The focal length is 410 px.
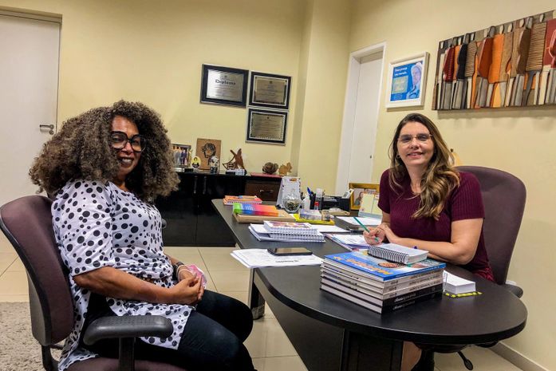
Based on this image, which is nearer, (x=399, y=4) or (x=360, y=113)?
(x=399, y=4)

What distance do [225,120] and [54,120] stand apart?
181cm

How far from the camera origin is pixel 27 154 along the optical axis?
4.32 m

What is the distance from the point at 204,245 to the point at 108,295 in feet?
9.91

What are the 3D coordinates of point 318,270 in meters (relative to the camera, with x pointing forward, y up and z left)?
(1.33, -0.28, -0.13)

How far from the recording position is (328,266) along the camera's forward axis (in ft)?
3.71

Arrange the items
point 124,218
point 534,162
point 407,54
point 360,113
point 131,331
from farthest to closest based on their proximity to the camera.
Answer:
point 360,113
point 407,54
point 534,162
point 124,218
point 131,331

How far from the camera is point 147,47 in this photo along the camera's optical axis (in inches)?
169

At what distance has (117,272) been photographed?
1.16 metres

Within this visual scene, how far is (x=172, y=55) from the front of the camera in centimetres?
435

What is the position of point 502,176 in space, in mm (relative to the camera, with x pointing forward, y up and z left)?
(1855, 40, -1029)

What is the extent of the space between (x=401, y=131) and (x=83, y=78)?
3.52 m

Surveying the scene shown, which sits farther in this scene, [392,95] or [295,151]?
[295,151]

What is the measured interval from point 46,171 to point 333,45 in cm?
386

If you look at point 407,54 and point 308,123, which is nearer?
point 407,54

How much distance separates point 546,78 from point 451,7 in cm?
112

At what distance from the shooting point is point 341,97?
4.59 meters

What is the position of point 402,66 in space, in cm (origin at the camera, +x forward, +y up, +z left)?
(355, 104, -109)

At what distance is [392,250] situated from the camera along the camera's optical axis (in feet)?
3.85

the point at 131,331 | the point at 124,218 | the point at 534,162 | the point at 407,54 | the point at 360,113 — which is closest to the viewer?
the point at 131,331

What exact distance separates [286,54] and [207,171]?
1.65 meters

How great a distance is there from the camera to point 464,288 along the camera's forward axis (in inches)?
47.9

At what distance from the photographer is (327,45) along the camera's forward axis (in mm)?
4480
